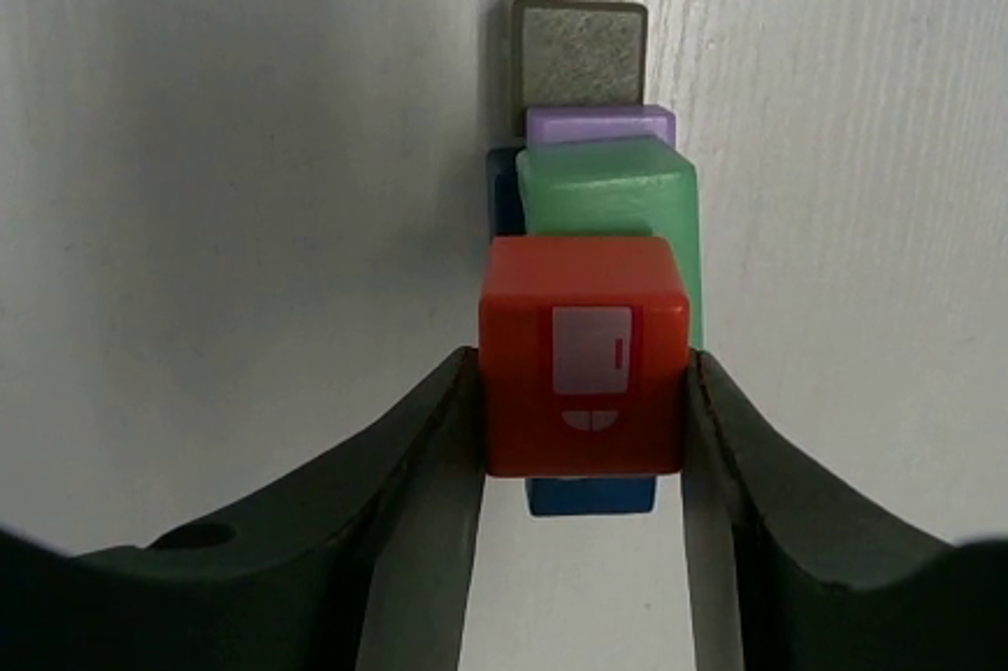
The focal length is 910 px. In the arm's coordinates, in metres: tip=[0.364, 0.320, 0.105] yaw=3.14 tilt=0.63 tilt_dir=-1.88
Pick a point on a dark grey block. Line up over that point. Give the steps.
Dark grey block: pixel (574, 52)
Where the gripper would land: (586, 370)
Gap right in the image ≈ 0.008 m
Gap up in the image ≈ 0.047 m
Image right, in the arm's axes = (cos(yaw), sin(yaw)) = (cos(3.14), sin(3.14)) = (-1.000, 0.002)
Image up, in the arm's axes = (-sin(yaw), cos(yaw)) = (-0.002, -1.000)
Move = gap right × image right + gap up × image up = 0.008 × (-1.000, 0.002) + 0.047 × (-0.002, -1.000) = (-0.008, -0.047) m
Goal = tip + move = (0.364, 0.320) + (-0.008, -0.047) = (0.356, 0.273) m
Length of the move = √((-0.008)² + (-0.047)²) = 0.048 m
Lined up to begin with (within 0.02 m)? 0.048 ≥ 0.02, so no
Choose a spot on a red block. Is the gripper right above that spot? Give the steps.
Red block: pixel (586, 314)
Where the gripper would land: (586, 370)
Gap right in the image ≈ -0.003 m
Gap up in the image ≈ 0.016 m
Image right, in the arm's axes = (cos(yaw), sin(yaw)) = (cos(3.14), sin(3.14)) = (-1.000, 0.002)
Image up, in the arm's axes = (-sin(yaw), cos(yaw)) = (-0.002, -1.000)
Move = gap right × image right + gap up × image up = -0.003 × (-1.000, 0.002) + 0.016 × (-0.002, -1.000) = (0.003, -0.016) m
Goal = tip + move = (0.364, 0.320) + (0.003, -0.016) = (0.367, 0.304) m
Length of the move = √(0.003² + (-0.016)²) = 0.016 m
Lined up (within 0.02 m)? 0.016 < 0.02, so yes
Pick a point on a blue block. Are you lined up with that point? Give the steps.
Blue block: pixel (586, 498)
Where the gripper would land: (586, 370)
Gap right in the image ≈ 0.008 m
Gap up in the image ≈ -0.052 m
Image right, in the arm's axes = (cos(yaw), sin(yaw)) = (cos(3.14), sin(3.14)) = (-1.000, 0.002)
Image up, in the arm's axes = (-sin(yaw), cos(yaw)) = (-0.002, -1.000)
Move = gap right × image right + gap up × image up = 0.008 × (-1.000, 0.002) + (-0.052) × (-0.002, -1.000) = (-0.008, 0.052) m
Goal = tip + move = (0.364, 0.320) + (-0.008, 0.052) = (0.356, 0.372) m
Length of the move = √((-0.008)² + 0.052²) = 0.053 m
Lined up (within 0.02 m)? 0.053 ≥ 0.02, so no
